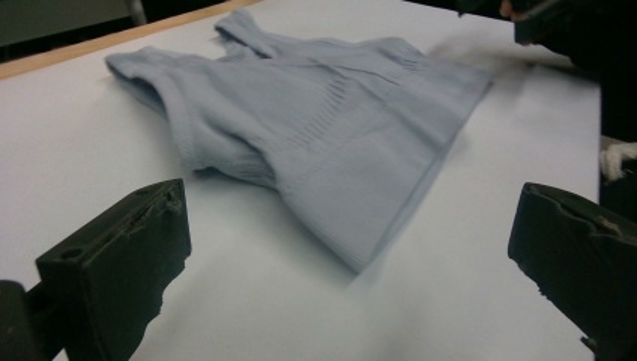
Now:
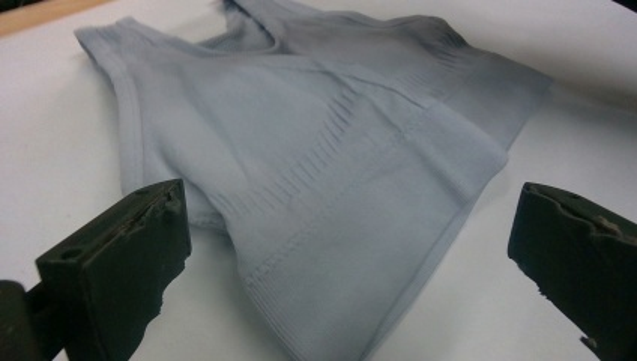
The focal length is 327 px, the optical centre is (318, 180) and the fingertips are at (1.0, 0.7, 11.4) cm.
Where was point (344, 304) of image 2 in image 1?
[359, 211]
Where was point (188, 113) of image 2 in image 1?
[220, 95]
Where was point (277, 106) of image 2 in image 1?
[287, 88]
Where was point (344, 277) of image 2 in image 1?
[356, 194]
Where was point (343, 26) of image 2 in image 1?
[323, 48]
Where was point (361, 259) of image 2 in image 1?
[367, 184]
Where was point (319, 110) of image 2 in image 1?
[319, 90]
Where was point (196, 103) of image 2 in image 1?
[222, 91]
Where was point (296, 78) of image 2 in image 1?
[298, 72]
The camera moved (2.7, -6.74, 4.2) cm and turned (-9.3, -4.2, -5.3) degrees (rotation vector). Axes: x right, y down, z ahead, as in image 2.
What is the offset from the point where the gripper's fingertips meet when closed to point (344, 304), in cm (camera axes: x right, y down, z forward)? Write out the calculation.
Match in image 1: (359, 211)
Lens distortion: small
Without the rotation = (359, 211) rotated by (9.3, 4.2, 5.3) degrees = (383, 163)
Shift in y = 163 − 304 = -141 px
Pixels from centre = 163 − 180 = -17 px
Depth = (focal length × move down − pixels from centre × move ahead) ÷ shift = (327 × (-6.74) − (-17) × 4.2) ÷ (-141) = (-2203.98 − (-71.4)) ÷ (-141) = -2132.58 ÷ (-141) = 15.1 cm
Right of the camera = (x − centre x) × depth ÷ focal length = (344 − 318) × 15.1 ÷ 327 = 1.2 cm
Down from the camera = (y − centre y) × depth ÷ focal length = (304 − 180) × 15.1 ÷ 327 = 5.7 cm
Offset = (right, down, depth) − fingertips = (1.2, 5.7, 15.1) − (1.0, 0.7, 11.4) = (0.2, 5.0, 3.7) cm
Between the fingers? no
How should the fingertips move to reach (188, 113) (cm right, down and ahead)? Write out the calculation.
Match in image 1: (220, 95)
Lens distortion: small
Without the rotation = (220, 95) rotated by (9.3, 4.2, 5.3) degrees = (252, 29)
Shift in y = 29 − 113 = -84 px
Pixels from centre = 29 − 180 = -151 px
Depth = (focal length × move down − pixels from centre × move ahead) ÷ shift = (327 × (-6.74) − (-151) × 4.2) ÷ (-84) = (-2203.98 − (-634.2)) ÷ (-84) = -1569.78 ÷ (-84) = 18.7 cm
Right of the camera = (x − centre x) × depth ÷ focal length = (188 − 318) × 18.7 ÷ 327 = -7.4 cm
Down from the camera = (y − centre y) × depth ÷ focal length = (113 − 180) × 18.7 ÷ 327 = -3.8 cm
Offset = (right, down, depth) − fingertips = (-7.4, -3.8, 18.7) − (1.0, 0.7, 11.4) = (-8.4, -4.5, 7.3) cm
Between the fingers? no
